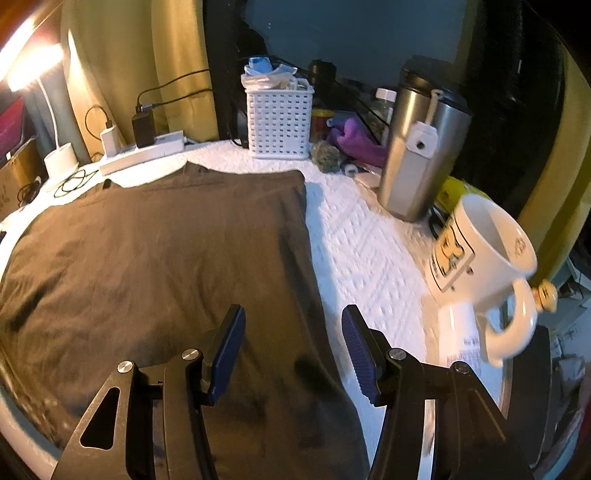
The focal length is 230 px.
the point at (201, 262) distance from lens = 0.181 meters
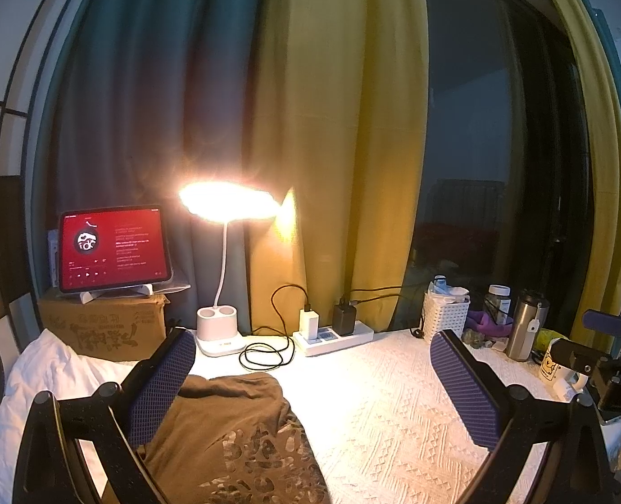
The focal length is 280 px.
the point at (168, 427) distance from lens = 0.287 meters
